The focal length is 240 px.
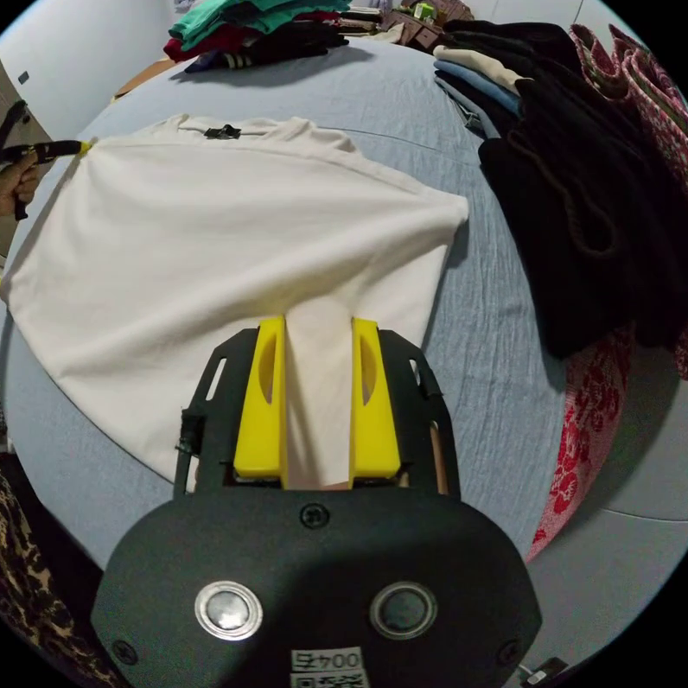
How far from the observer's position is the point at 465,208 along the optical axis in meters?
0.22

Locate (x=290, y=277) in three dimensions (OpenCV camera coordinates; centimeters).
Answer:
(-4.3, -5.5, 18.9)

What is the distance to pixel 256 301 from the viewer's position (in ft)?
0.61

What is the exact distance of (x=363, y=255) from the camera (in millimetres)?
198

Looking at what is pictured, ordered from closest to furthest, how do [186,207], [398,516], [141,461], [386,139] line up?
[398,516]
[141,461]
[186,207]
[386,139]

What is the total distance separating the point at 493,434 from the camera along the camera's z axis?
0.19 meters

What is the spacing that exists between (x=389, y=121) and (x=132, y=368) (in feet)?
1.48

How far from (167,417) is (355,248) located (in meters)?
0.22

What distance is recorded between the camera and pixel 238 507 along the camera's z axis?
46 millimetres

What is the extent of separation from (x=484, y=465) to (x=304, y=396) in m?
0.18

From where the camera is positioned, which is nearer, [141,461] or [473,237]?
[141,461]

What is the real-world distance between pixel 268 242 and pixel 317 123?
223mm

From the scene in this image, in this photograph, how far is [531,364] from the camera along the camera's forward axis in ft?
0.69

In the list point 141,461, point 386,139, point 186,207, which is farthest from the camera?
point 386,139

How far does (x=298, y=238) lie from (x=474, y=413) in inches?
8.67

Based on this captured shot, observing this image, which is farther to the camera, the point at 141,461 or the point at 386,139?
the point at 386,139

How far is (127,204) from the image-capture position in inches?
7.61

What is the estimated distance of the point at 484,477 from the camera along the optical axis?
184 mm

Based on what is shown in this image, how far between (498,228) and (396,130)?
197 mm

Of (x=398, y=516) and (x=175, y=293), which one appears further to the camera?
(x=175, y=293)

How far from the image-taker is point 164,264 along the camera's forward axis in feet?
0.61

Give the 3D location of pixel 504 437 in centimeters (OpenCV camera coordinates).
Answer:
(15.5, 8.9, 19.3)

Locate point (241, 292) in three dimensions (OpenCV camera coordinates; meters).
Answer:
(-0.085, -0.043, 0.185)
